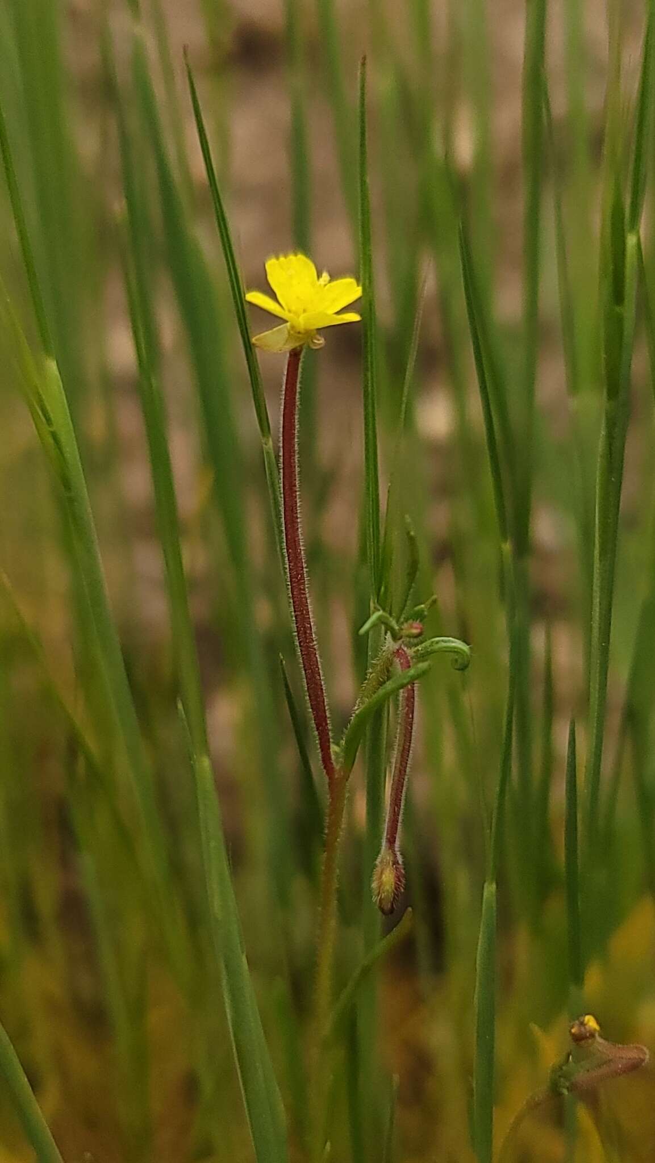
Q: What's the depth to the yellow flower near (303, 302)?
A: 10.4 cm.
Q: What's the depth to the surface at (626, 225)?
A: 10.6 cm.
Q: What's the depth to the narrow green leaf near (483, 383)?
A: 11.2 cm.
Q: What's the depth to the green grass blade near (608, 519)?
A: 10.6 cm.
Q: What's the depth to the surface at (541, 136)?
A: 12.5 cm.
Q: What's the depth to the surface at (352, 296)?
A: 10.6 cm.
